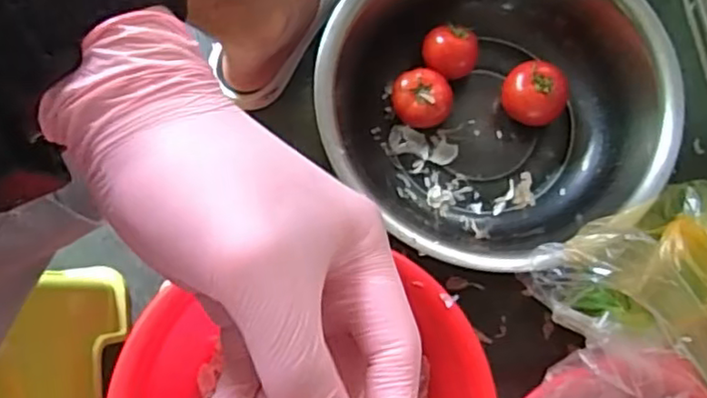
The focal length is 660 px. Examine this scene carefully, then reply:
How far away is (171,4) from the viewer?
21.7 centimetres

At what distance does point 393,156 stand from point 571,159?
0.209 meters

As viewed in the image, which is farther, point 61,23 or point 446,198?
point 446,198

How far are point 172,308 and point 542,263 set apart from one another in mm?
357

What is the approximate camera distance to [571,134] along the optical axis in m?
0.783

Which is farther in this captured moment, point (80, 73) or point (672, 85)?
point (672, 85)

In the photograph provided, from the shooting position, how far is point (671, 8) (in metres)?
0.828

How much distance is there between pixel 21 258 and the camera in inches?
15.76

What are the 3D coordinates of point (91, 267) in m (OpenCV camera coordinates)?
(-0.293, 0.077, 0.735)

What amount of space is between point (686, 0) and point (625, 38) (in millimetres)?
190

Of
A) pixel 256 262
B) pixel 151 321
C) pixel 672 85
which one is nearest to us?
pixel 256 262

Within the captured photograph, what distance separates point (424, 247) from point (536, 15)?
1.115 ft

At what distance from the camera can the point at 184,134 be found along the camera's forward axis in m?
0.195

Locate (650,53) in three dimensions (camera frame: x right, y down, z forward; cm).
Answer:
(32.1, -15.8, 71.1)

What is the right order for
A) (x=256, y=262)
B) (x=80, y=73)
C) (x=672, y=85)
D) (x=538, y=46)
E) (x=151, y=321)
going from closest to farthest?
1. (x=256, y=262)
2. (x=80, y=73)
3. (x=151, y=321)
4. (x=672, y=85)
5. (x=538, y=46)

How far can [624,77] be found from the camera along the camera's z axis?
0.741m

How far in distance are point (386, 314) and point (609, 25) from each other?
0.625 metres

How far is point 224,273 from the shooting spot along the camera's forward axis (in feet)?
0.598

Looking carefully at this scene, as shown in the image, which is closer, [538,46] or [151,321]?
[151,321]

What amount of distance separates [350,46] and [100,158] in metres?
0.649

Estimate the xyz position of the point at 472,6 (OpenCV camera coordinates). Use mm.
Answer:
(142, -228, 780)

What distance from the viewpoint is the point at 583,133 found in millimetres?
773

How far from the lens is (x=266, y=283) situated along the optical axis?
182mm
